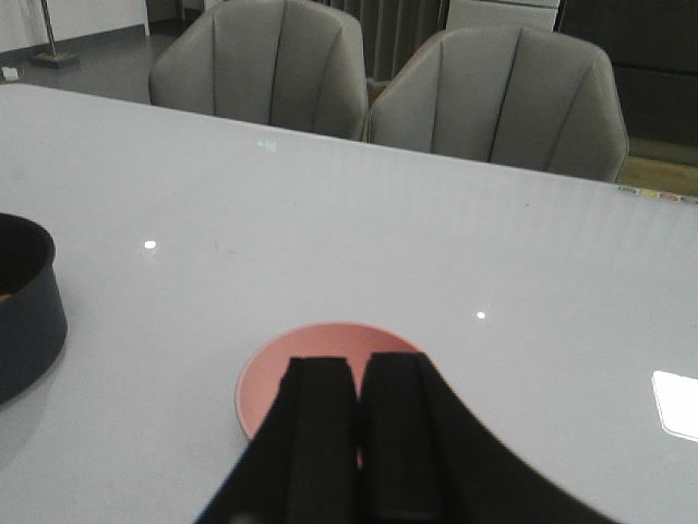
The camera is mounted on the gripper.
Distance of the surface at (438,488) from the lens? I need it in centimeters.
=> 7.8 cm.
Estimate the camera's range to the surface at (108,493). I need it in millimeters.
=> 340 mm.
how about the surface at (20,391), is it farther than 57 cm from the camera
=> No.
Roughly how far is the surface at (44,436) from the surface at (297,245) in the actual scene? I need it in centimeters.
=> 31.3 cm.
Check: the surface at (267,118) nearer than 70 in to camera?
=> Yes.
